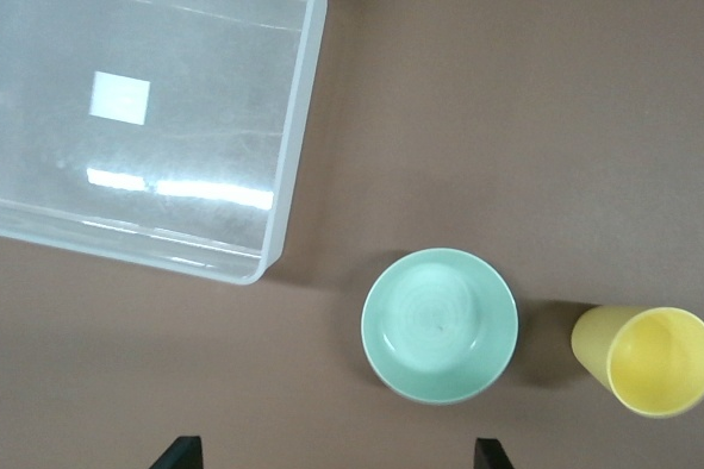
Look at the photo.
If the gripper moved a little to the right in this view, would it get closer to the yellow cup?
yes

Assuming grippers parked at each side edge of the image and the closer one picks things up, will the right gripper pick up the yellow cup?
yes

